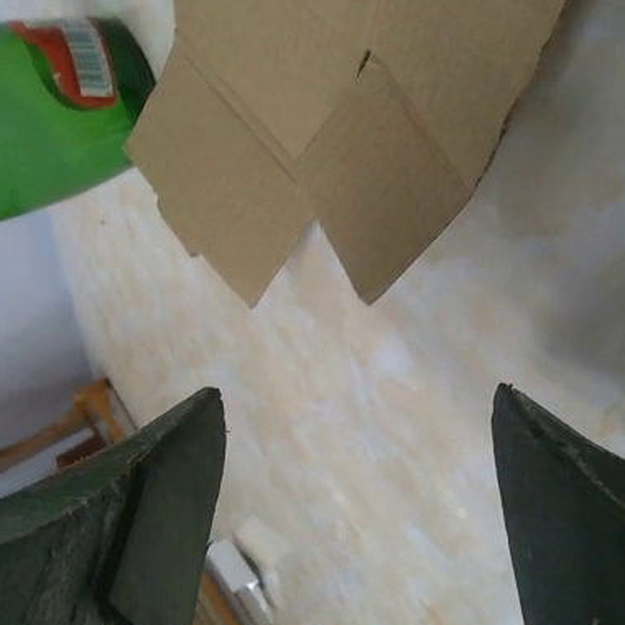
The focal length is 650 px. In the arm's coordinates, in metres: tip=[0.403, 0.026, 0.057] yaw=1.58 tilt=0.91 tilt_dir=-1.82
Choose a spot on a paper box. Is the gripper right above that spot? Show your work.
Paper box: at (356, 51)
Spot straight below the gripper: (481, 330)
Offset right in the picture ≈ -0.047 m
Offset up in the picture ≈ 0.060 m
Picture right, in the arm's axes = (cos(yaw), sin(yaw)) = (cos(1.58), sin(1.58)) = (-0.009, 1.000)
Picture up, in the arm's axes = (-sin(yaw), cos(yaw)) = (-1.000, -0.009)
Move = offset right * picture right + offset up * picture up = -0.047 * (-0.009, 1.000) + 0.060 * (-1.000, -0.009) = (-0.060, -0.048) m
Goal = tip + move = (0.403, 0.026) + (-0.060, -0.048) = (0.343, -0.022) m
Length of the move = sqrt((-0.060)^2 + (-0.048)^2) = 0.077 m
Lined up (within 0.02 m)? 0.077 >= 0.02, so no
